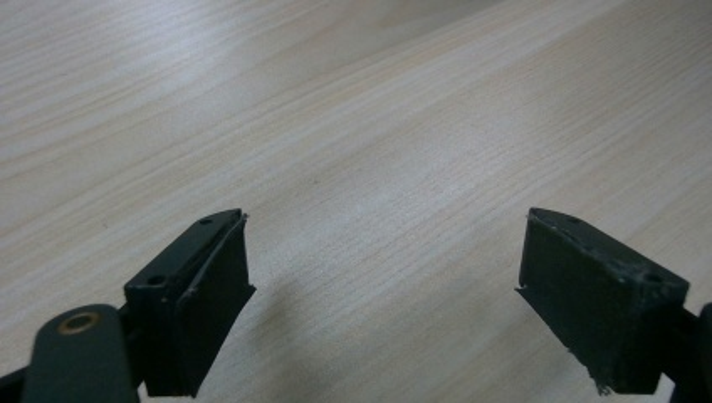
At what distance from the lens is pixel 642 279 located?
6.2cm

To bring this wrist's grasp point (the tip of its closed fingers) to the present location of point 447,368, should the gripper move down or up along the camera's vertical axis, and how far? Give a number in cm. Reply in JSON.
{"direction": "down", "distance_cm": 4.1}

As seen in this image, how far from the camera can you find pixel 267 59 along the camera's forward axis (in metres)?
0.166

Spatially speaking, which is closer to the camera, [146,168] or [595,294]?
[595,294]

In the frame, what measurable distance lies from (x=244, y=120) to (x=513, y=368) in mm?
131

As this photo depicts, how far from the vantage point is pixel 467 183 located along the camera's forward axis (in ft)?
0.434

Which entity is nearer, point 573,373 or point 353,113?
point 573,373

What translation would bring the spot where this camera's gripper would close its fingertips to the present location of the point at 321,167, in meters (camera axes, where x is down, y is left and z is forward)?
(-0.021, 0.023, 0.025)

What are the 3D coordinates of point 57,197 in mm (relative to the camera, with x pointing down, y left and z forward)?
(-2, 112, 136)

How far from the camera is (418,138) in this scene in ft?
0.467

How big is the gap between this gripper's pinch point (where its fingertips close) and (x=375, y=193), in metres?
0.021

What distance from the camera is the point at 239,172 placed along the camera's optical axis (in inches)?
5.46

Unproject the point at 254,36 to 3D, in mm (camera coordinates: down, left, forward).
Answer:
(-80, 49, 174)

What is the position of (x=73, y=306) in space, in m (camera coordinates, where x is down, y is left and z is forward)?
(0.034, 0.092, 0.118)

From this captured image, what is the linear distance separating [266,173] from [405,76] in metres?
0.074

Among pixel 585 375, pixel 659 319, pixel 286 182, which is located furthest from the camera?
pixel 286 182

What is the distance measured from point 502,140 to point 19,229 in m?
0.182

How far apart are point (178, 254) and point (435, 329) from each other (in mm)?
77

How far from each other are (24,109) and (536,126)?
0.216 metres

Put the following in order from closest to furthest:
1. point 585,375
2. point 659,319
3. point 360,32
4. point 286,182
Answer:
1. point 659,319
2. point 585,375
3. point 286,182
4. point 360,32

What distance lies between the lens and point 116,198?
0.443 feet

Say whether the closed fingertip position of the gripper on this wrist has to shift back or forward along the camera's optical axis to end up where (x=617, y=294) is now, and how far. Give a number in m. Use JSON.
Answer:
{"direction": "back", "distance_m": 0.048}

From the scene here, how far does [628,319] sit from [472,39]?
14.1cm

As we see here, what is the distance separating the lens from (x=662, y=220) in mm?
122

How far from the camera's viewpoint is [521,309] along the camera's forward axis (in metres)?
0.112

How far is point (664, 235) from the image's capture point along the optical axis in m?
0.120
